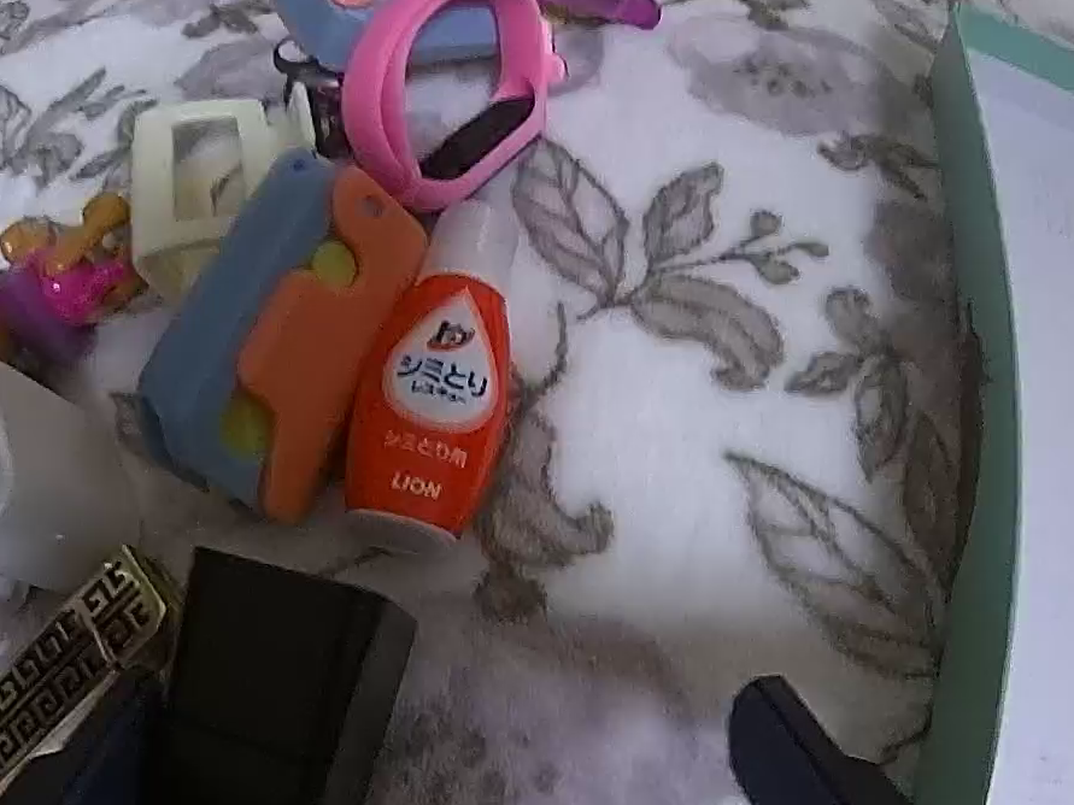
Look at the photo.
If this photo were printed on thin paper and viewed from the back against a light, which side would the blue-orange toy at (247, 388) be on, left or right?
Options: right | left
right
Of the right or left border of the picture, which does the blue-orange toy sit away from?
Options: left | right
right
